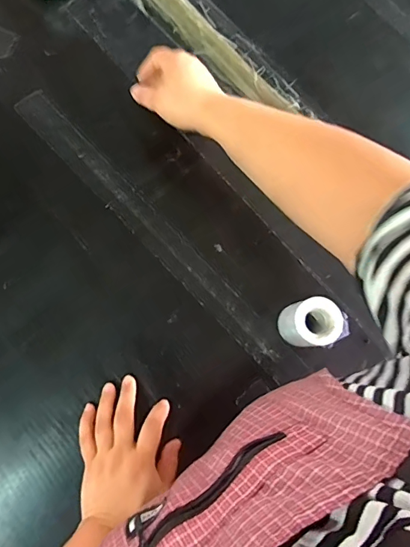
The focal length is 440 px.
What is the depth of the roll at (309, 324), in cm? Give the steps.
Opposite edges: (277, 321), (348, 322)
Physical size ≈ 8.6 cm
Apparent size = √((348 - 277)² + (322 - 321)²) = 71 px
Depth = focal length × physical size / apparent size = 440 × 8.6 / 71 = 53.3 cm
